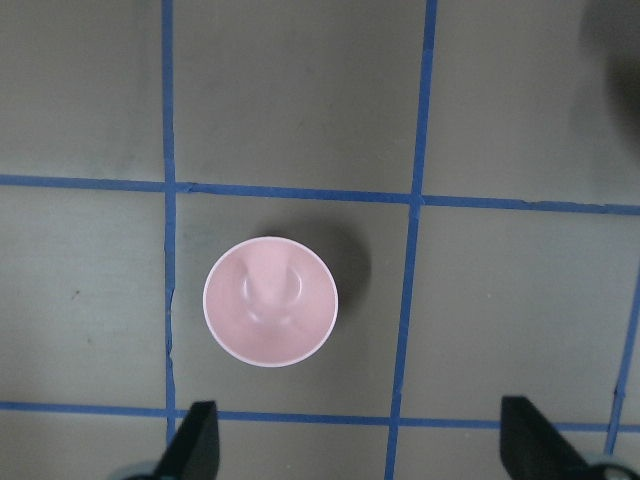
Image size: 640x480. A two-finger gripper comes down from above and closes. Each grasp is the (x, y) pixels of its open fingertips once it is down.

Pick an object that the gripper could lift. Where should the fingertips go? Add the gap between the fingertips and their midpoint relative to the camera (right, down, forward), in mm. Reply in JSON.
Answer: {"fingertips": [[294, 289], [332, 240]], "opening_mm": 59, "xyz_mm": [-8, 22, 433]}

